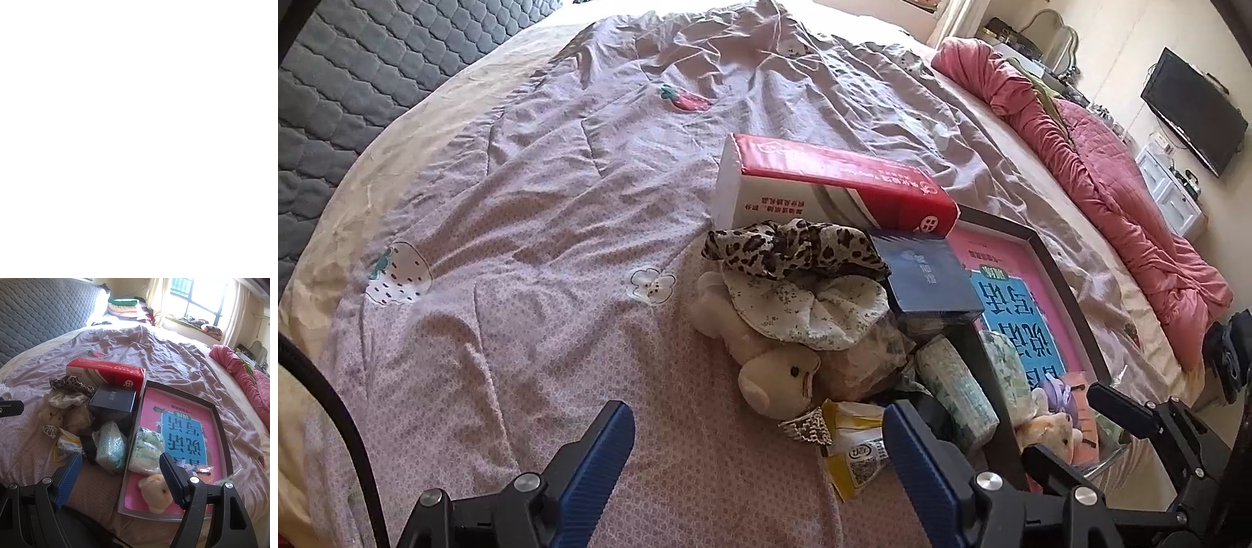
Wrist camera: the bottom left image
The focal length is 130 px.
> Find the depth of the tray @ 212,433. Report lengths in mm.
290
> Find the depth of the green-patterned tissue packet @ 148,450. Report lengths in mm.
191
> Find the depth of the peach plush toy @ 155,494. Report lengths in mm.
142
